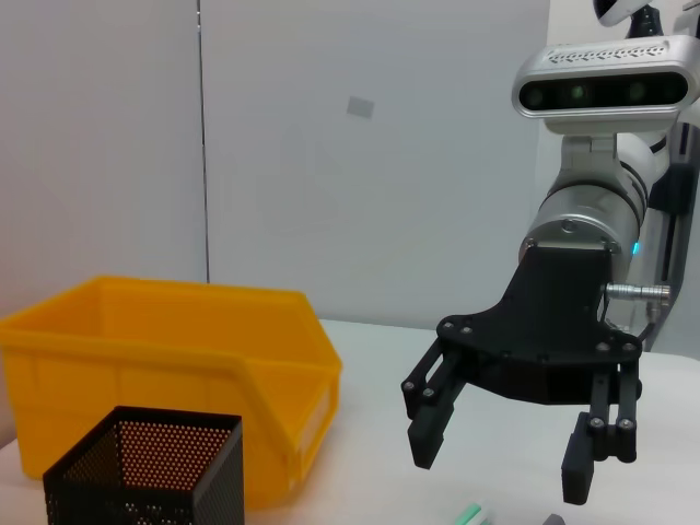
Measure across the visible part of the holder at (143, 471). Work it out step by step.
Physical span ≈ 9.4 cm
Edges: (51, 465), (244, 465)
Apparent span = 244 - 51 = 193 px
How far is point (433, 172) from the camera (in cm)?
76.8
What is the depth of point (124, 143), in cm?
66.1
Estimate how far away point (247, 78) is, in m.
0.783
